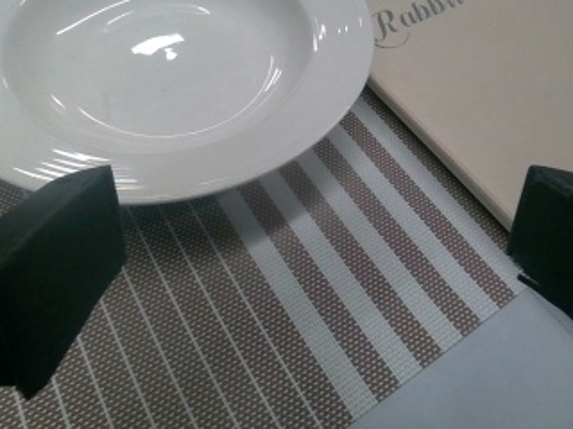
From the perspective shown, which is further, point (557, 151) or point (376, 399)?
point (557, 151)

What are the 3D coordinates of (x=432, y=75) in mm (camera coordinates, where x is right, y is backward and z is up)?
(88, -232, 84)

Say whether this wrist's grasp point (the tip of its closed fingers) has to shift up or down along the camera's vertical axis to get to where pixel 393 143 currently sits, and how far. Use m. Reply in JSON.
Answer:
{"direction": "up", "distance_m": 0.034}

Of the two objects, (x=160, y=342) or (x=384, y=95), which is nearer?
(x=160, y=342)

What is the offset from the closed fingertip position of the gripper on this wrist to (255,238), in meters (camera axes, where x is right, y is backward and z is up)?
(-0.020, -0.070, -0.016)

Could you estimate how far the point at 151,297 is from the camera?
162mm

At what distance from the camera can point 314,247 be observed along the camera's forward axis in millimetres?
177

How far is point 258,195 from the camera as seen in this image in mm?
188

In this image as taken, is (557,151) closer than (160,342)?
No

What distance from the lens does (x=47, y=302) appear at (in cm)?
6.6

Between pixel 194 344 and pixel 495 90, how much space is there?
218 millimetres

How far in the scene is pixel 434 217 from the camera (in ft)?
0.618

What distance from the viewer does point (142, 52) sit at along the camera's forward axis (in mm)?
223

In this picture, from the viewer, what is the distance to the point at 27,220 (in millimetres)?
65

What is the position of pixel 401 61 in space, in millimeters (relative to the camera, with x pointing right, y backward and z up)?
(71, -237, 94)

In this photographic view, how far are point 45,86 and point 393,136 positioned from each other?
18.6 centimetres

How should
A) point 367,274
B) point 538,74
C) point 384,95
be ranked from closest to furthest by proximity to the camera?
point 367,274, point 384,95, point 538,74

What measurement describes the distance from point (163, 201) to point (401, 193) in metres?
0.114

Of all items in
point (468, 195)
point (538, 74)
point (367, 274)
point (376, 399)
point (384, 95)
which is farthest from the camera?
point (538, 74)

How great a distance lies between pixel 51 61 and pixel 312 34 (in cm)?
14.3

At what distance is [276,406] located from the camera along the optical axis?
0.145m

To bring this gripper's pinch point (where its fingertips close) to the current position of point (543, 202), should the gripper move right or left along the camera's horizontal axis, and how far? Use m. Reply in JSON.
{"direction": "right", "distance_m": 0.046}

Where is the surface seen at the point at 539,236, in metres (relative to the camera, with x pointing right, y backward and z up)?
(0.053, -0.079, -0.005)

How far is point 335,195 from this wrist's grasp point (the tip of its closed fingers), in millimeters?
85

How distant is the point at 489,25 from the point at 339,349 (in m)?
0.238

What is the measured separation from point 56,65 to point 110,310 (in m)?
0.143

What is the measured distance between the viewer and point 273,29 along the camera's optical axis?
9.14 inches
